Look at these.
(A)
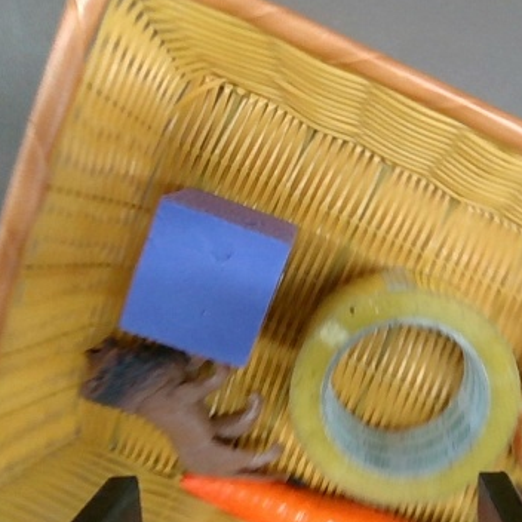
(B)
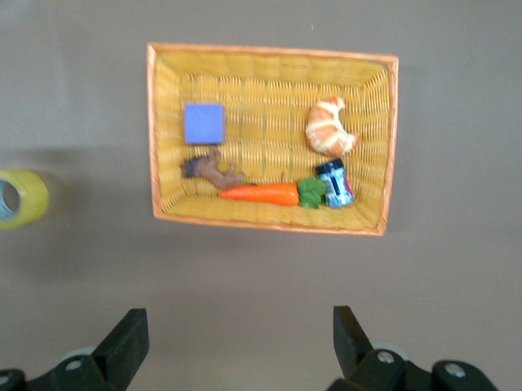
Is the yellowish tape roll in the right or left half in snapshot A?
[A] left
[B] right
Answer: B
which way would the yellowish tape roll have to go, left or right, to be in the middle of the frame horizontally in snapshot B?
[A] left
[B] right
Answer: B
